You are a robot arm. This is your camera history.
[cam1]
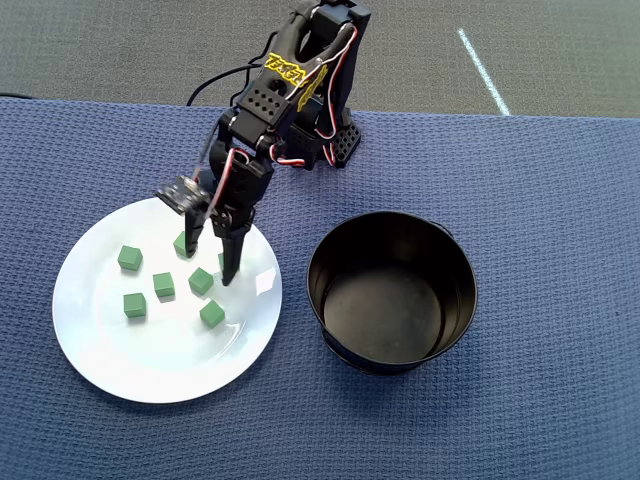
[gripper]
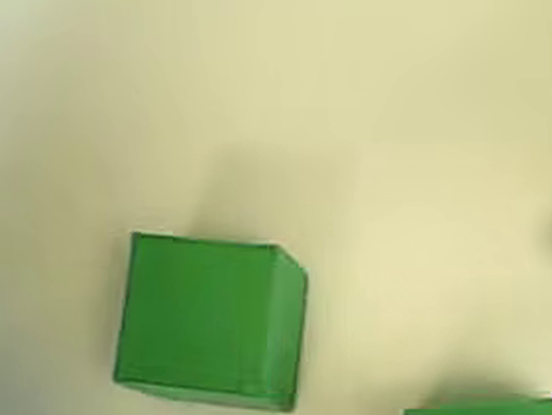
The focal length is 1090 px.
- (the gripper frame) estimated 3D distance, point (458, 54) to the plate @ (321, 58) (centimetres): 2.5
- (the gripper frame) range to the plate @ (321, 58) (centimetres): 19.5
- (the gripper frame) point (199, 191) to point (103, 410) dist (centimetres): 4.2
